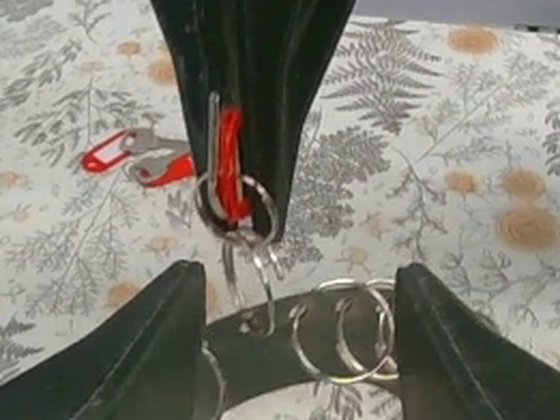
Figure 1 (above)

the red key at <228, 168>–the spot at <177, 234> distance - 35.4 centimetres
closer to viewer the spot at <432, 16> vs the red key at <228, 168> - The red key at <228, 168>
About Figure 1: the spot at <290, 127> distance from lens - 18.1 centimetres
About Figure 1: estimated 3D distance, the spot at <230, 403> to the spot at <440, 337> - 32.5 centimetres
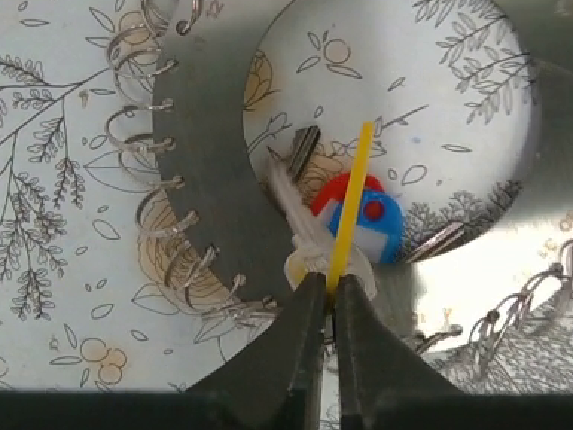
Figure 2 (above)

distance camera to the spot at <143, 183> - 19.1 centimetres
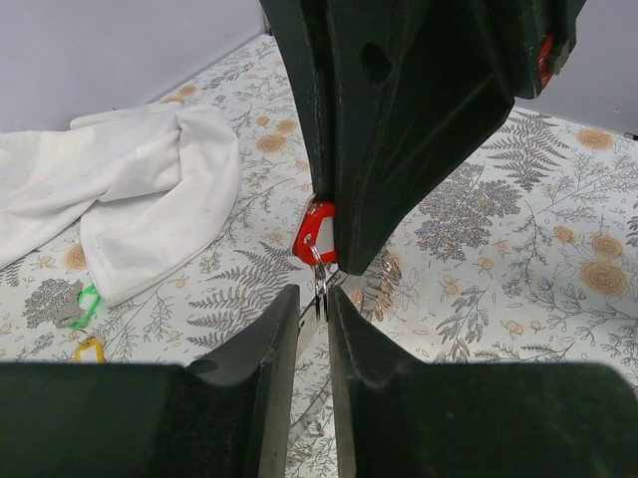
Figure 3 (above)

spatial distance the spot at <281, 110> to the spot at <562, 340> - 45.2 centimetres
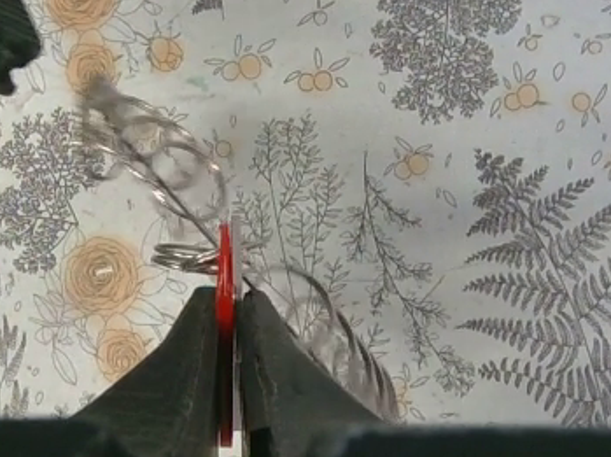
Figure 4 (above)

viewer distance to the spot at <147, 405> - 8.2 centimetres
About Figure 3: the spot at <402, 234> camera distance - 41.0 centimetres
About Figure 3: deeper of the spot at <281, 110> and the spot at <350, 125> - The spot at <281, 110>
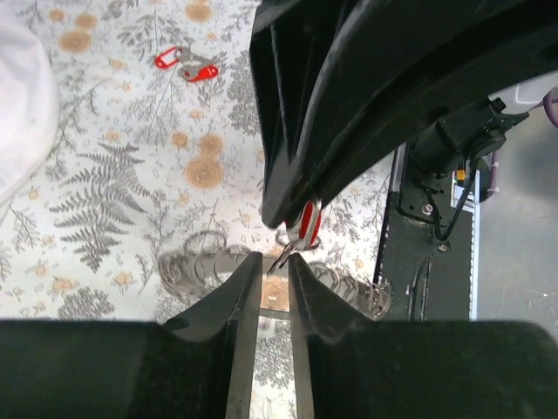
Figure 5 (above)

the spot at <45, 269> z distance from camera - 34.5 centimetres
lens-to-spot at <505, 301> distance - 42.4 centimetres
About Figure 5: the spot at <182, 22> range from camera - 50.7 centimetres
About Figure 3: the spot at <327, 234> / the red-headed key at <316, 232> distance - 0.6 centimetres
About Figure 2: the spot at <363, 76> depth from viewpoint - 17.3 centimetres
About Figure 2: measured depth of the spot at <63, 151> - 19.5 centimetres
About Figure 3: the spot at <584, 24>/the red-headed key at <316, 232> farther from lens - The spot at <584, 24>
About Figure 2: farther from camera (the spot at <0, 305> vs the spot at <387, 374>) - The spot at <0, 305>
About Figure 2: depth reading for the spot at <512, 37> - 16.4 centimetres
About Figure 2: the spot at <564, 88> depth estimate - 16.0 centimetres
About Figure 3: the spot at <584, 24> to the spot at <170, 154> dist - 54.4 centimetres
